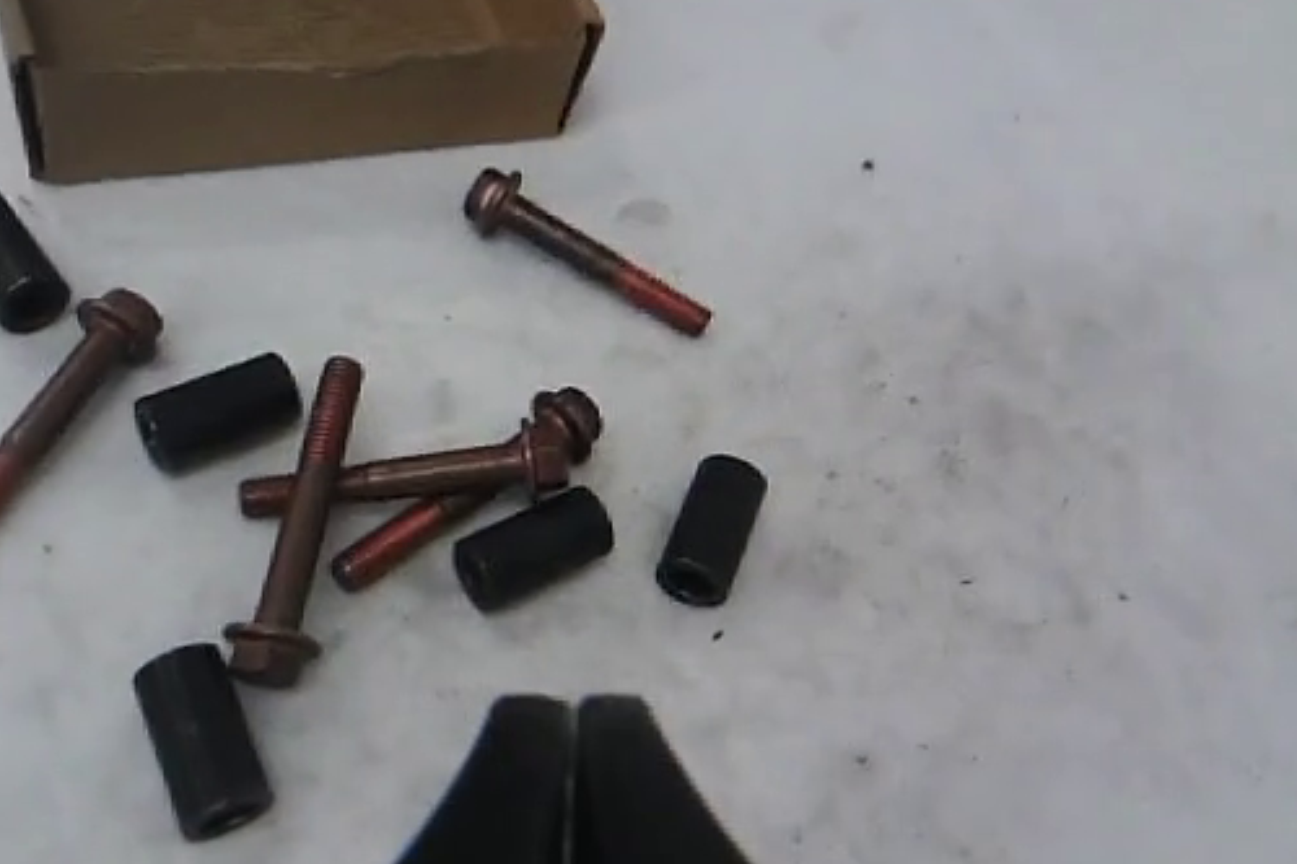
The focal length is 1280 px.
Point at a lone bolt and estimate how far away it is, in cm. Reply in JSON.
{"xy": [584, 250], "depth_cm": 34.3}
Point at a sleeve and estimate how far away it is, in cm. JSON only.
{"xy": [198, 740], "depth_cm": 24.3}
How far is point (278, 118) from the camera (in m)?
0.33
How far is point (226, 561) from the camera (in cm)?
28.0
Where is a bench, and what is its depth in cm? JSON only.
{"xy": [1077, 395], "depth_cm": 36.1}
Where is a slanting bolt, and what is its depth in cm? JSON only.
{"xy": [37, 426], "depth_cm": 28.0}
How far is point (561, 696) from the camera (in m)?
0.28
